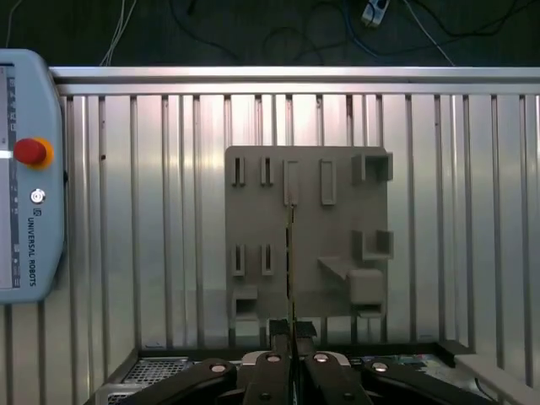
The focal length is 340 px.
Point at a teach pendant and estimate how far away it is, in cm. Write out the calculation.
Pixel: (30, 177)
Edges: (32, 51), (32, 301)
Apparent size = 301 - 51 = 250 px
Physical size ≈ 28.9 cm
Distance from the camera = focal length × physical size / apparent size = 340 × 28.9 / 250 = 39.3 cm
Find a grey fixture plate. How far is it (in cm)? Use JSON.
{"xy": [337, 229], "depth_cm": 42.5}
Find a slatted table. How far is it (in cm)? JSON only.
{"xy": [151, 211], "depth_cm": 42.2}
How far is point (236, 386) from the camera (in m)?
0.109
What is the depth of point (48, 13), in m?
1.264
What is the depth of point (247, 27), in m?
1.261
